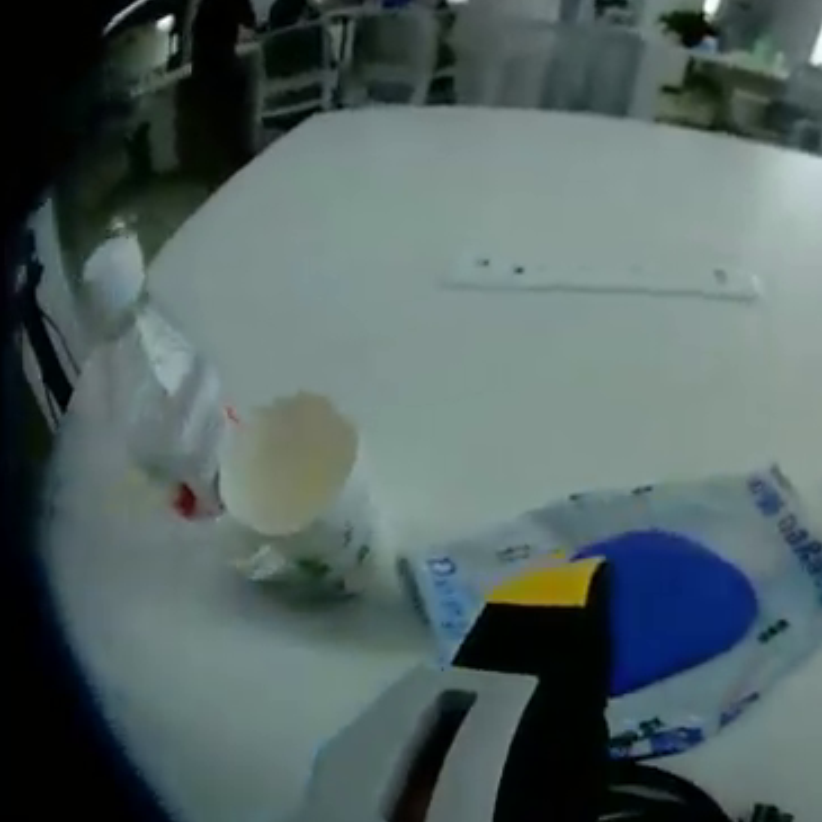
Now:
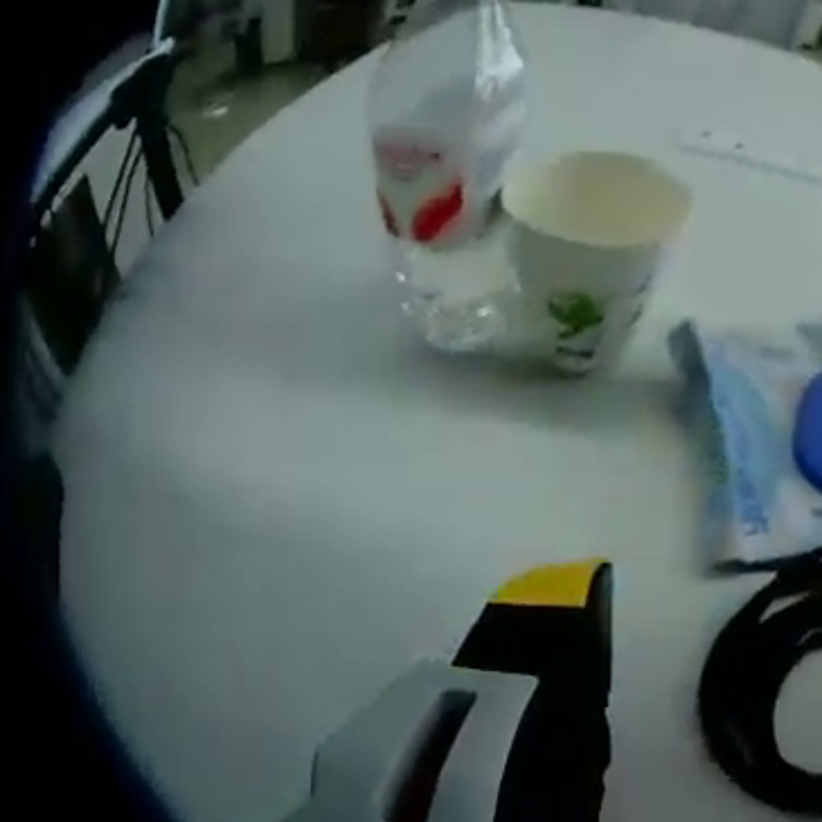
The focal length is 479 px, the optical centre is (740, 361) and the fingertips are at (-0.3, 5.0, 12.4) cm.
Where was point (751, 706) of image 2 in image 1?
out of view
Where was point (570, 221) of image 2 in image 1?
[262, 511]
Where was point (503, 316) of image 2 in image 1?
[278, 554]
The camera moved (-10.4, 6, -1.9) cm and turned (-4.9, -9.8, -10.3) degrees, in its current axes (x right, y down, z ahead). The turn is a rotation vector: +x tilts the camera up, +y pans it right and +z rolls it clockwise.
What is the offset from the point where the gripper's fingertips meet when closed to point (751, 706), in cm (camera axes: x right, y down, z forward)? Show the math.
Match in image 1: out of view, so can't triangulate
Depth by eye: about 13.2 cm
Right of the camera: about 0.4 cm
Down from the camera: about 11.7 cm
Offset = (right, down, depth) - fingertips = (0.4, 11.7, 13.2) - (-0.3, 5.0, 12.4) = (0.7, 6.7, 0.8) cm
Between the fingers? no
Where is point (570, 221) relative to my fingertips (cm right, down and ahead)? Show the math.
Match in image 1: (262, 511)
Lens distortion: too large to triangulate
Depth by eye: about 15.8 cm
Right of the camera: about -6.0 cm
Down from the camera: about -5.0 cm
Offset = (right, down, depth) - fingertips = (-6.0, -5.0, 15.8) - (-0.3, 5.0, 12.4) = (-5.7, -10.0, 3.4) cm
Between the fingers? no
